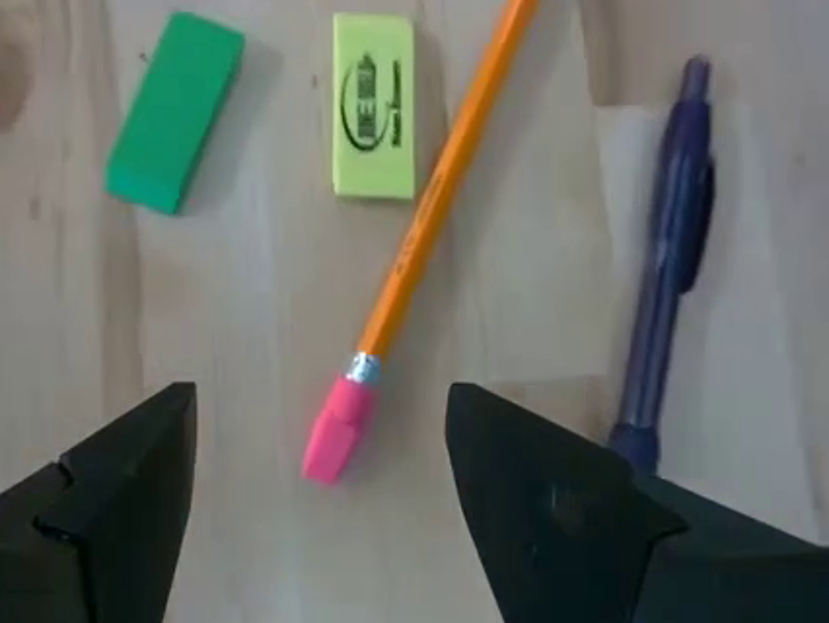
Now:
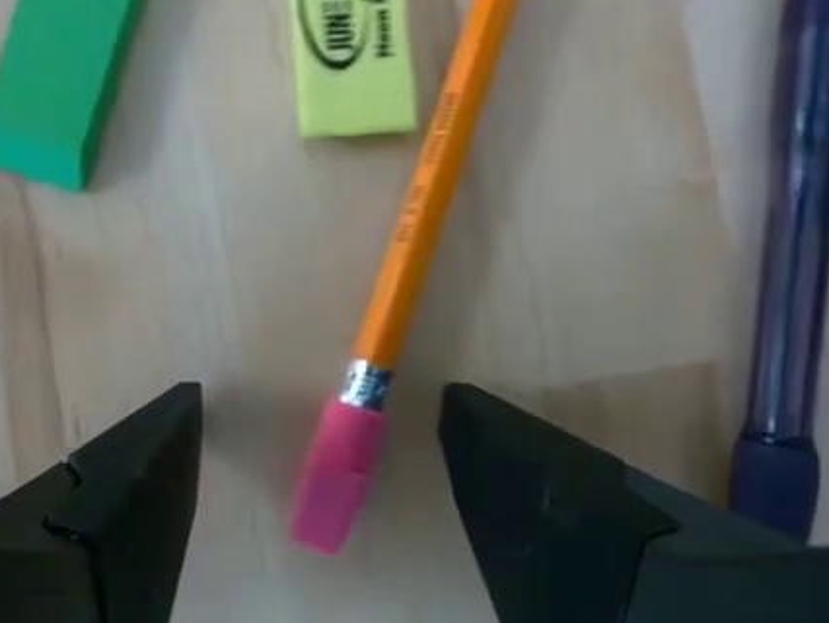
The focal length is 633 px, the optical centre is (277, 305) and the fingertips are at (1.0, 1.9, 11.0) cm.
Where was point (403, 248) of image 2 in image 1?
[398, 278]
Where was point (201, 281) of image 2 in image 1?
[253, 289]
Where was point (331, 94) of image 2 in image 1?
[357, 168]
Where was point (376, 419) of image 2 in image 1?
[371, 392]
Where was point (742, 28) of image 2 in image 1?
[635, 152]
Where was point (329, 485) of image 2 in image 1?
[335, 436]
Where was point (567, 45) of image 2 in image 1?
[519, 151]
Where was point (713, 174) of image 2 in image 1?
[609, 248]
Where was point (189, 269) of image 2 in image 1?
[245, 280]
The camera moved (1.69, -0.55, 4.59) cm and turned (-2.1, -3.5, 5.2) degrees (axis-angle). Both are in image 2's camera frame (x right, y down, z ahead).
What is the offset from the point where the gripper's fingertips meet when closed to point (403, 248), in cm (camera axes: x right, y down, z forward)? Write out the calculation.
Match in image 1: (398, 278)
Lens distortion: small
With the camera's turn undone = (398, 278) rotated by (2.1, 3.5, -5.2) degrees = (435, 241)
Shift in x = 435 - 403 = 32 px
Pixels from centre = 435 - 277 = 158 px
Depth = (focal length · move right - pixels from centre · move ahead) / shift = (633 · 1.69 - 158 · 4.59) / 32 = (1069.77 - 725.22) / 32 = 344.55 / 32 = 10.8 cm
Right of the camera = (x - centre x) · depth / focal length = (403 - 277) · 10.8 / 633 = 2.1 cm
Down from the camera = (y - centre y) · depth / focal length = (248 - 305) · 10.8 / 633 = -1.0 cm
From the fingertips = (right, down, depth) - fingertips = (2.1, -1.0, 10.8) - (1.0, 1.9, 11.0) = (1.1, -2.9, -0.2) cm
Is that point where the fingertips would close? no
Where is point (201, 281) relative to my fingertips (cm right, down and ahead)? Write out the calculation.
Match in image 1: (253, 289)
Lens distortion: small
With the camera's turn undone = (253, 289) rotated by (2.1, 3.5, -5.2) degrees = (289, 266)
Shift in x = 289 - 201 = 88 px
Pixels from centre = 289 - 277 = 12 px
Depth = (focal length · move right - pixels from centre · move ahead) / shift = (633 · 1.69 - 12 · 4.59) / 88 = (1069.77 - 55.08) / 88 = 1014.69 / 88 = 11.5 cm
Right of the camera = (x - centre x) · depth / focal length = (201 - 277) · 11.5 / 633 = -1.4 cm
Down from the camera = (y - centre y) · depth / focal length = (281 - 305) · 11.5 / 633 = -0.4 cm
From the fingertips = (right, down, depth) - fingertips = (-1.4, -0.4, 11.5) - (1.0, 1.9, 11.0) = (-2.4, -2.3, 0.5) cm
Is that point where the fingertips would close? no
